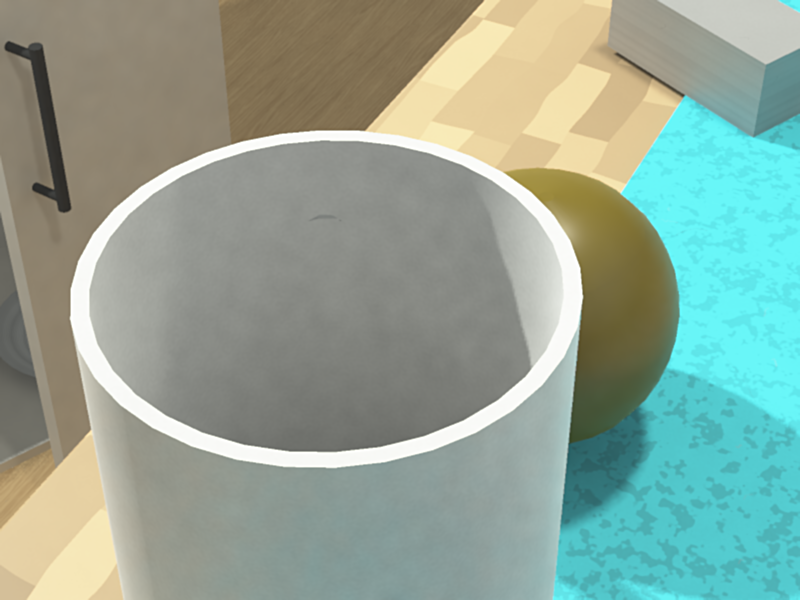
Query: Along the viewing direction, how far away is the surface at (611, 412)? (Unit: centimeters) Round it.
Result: About 36 cm.
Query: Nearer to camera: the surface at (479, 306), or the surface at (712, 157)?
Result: That would be the surface at (479, 306).
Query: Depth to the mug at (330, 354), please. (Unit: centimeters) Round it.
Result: Estimated at 33 cm.
